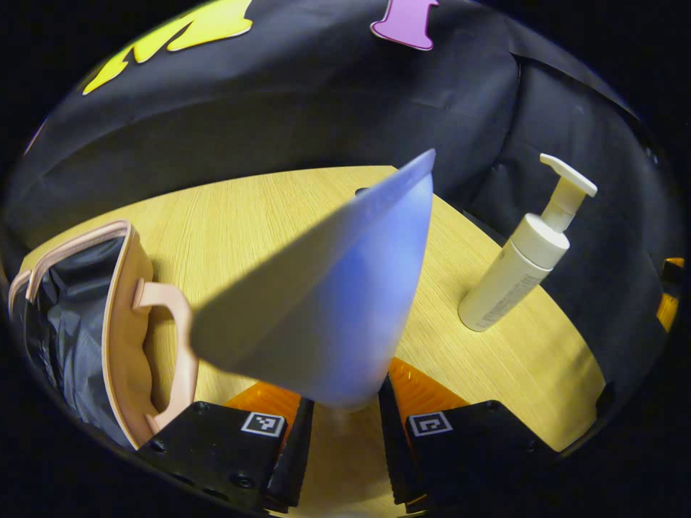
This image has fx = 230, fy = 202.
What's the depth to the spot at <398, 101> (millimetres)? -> 340 millimetres
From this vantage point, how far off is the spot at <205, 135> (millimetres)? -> 268 millimetres
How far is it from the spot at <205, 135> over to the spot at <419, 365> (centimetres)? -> 45.2 centimetres
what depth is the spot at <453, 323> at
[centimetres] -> 19.6 centimetres
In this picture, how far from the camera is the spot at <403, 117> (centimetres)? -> 37.5 centimetres
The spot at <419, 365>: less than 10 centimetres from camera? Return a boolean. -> false
